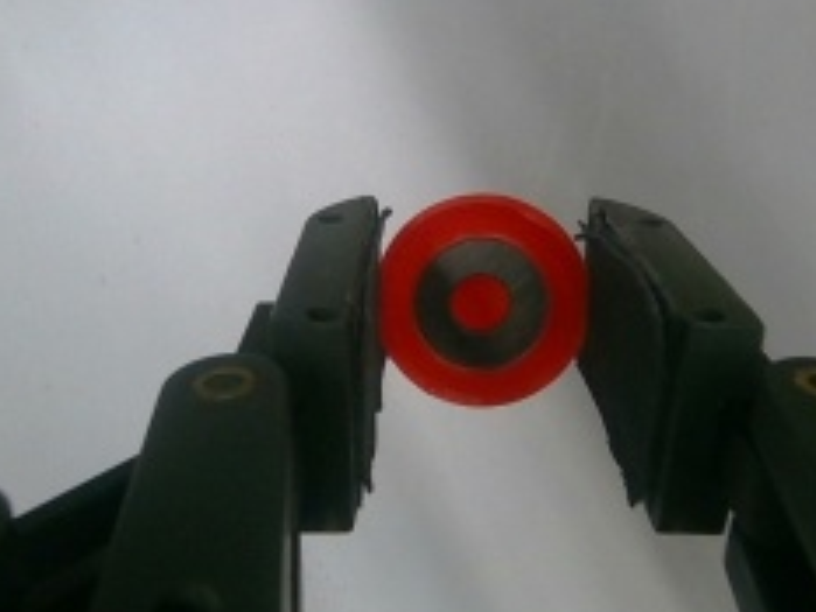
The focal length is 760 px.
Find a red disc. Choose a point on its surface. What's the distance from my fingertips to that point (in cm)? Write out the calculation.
Where the fingertips would meet: pixel (482, 288), depth ~ 11.2 cm
Red disc: pixel (467, 218), depth ~ 8.8 cm
Forward = object depth - fingertip depth = 8.8 - 11.2 = -2.4 cm
Right of the fingertips ~ -0.4 cm
Down from the fingertips ~ -0.9 cm
Straight-line distance = sqrt(forward**2 + right**2 + down**2) = sqrt((-2.4)**2 + (-0.4)**2 + (-0.9)**2) = 2.6 cm
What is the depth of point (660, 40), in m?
0.200
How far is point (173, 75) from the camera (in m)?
0.202
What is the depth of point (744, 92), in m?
0.197
